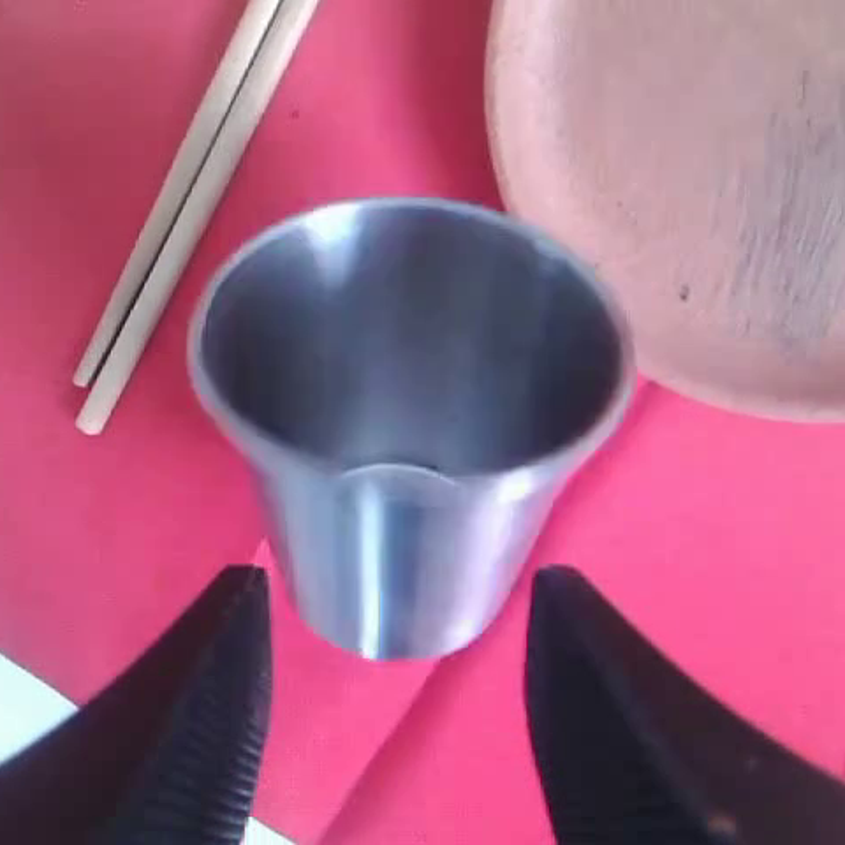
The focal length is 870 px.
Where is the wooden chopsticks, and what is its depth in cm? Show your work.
Position in the image: (189, 212)
Edge pixels: (159, 195), (211, 221)
Size in pixels = √((211 - 159)² + (221 - 195)²) = 58 px
Real size ≈ 1.5 cm
Distance = focal length × real size / size in pixels = 870 × 1.5 / 58 = 22.5 cm
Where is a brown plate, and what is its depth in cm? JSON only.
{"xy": [750, 196], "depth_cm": 19.7}
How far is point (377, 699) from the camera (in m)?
0.243
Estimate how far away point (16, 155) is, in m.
0.221
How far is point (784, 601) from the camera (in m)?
0.223
